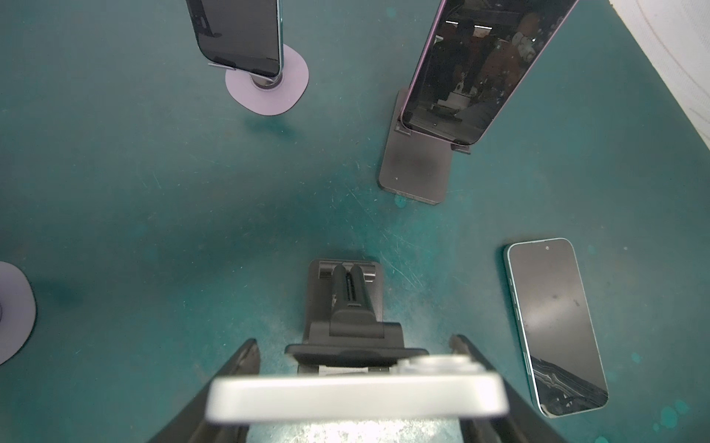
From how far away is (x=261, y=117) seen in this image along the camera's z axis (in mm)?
262

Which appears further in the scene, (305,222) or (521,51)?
(305,222)

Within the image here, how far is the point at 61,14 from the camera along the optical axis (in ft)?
0.87

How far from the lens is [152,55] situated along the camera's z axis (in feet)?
0.87

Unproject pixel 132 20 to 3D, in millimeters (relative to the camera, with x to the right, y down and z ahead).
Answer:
(-239, -196, 272)

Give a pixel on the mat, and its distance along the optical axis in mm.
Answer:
(154, 192), 238 mm

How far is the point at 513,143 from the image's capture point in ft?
0.92

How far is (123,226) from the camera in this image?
0.23 metres

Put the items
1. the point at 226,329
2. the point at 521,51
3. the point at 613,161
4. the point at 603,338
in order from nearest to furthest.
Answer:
the point at 521,51 < the point at 226,329 < the point at 603,338 < the point at 613,161

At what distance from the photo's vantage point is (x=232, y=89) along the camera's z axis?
26.4 centimetres

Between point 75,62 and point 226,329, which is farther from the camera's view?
point 75,62

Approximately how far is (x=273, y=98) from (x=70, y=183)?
20.3 cm

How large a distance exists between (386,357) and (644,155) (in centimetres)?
39.1

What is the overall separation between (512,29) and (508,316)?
0.23 meters

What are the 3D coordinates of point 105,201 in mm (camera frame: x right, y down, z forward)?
(-229, -10, 232)

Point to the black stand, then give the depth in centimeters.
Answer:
(348, 299), 15.8 centimeters

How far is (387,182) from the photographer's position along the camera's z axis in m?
0.25

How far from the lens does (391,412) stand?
5.2 centimetres

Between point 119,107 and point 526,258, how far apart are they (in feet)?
1.41
